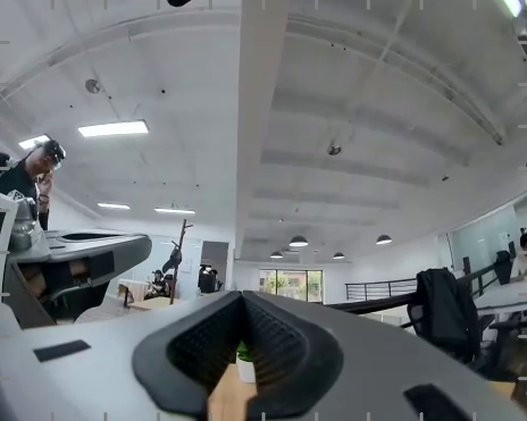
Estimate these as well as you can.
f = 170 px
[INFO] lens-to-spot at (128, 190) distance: 456 centimetres
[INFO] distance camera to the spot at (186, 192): 480 centimetres
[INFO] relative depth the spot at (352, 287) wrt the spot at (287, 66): 442 centimetres
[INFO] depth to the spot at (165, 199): 517 centimetres
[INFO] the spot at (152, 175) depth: 393 centimetres
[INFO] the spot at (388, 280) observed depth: 509 centimetres
